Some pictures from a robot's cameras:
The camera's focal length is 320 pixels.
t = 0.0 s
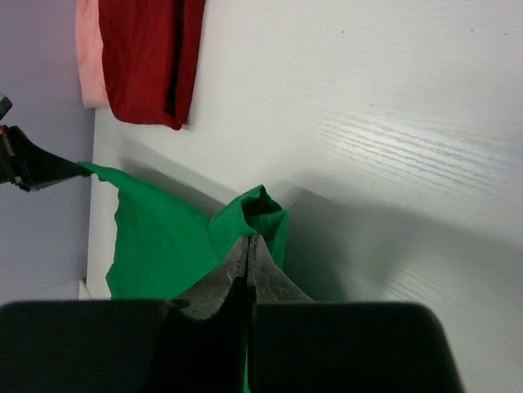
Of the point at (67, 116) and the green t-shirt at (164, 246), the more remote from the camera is the point at (67, 116).
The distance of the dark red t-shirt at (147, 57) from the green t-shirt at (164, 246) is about 278 mm.
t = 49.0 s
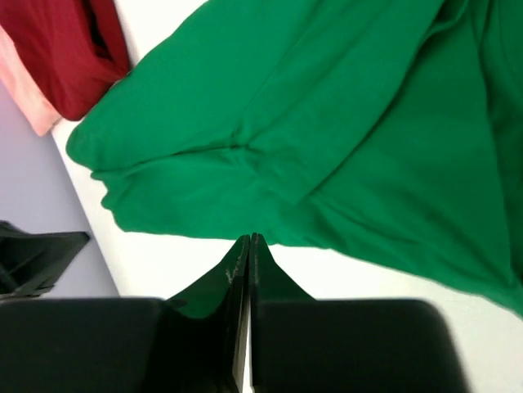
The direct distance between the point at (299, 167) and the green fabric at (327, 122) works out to 41 mm.
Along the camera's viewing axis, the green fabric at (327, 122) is 213 mm out.
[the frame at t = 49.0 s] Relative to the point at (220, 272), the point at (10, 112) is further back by 552 mm.
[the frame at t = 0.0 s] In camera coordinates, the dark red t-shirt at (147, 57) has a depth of 443 mm.
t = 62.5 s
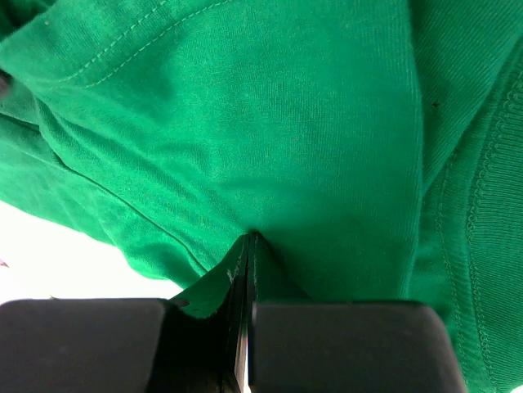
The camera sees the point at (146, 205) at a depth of 163 mm.
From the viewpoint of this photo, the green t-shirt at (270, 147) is 101 mm away.
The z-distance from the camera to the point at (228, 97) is 99 mm.
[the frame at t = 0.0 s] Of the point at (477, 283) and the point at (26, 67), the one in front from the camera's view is the point at (477, 283).
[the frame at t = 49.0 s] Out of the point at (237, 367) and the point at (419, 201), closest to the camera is the point at (237, 367).
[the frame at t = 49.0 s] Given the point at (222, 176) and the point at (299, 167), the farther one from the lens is the point at (222, 176).
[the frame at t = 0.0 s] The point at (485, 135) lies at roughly 196 mm from the camera.
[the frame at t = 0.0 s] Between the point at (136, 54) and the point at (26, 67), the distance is 346 mm.
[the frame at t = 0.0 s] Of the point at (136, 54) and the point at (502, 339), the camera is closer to the point at (502, 339).
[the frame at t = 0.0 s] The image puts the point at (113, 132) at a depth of 675 mm.
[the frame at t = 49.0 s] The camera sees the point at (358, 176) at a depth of 213 mm.
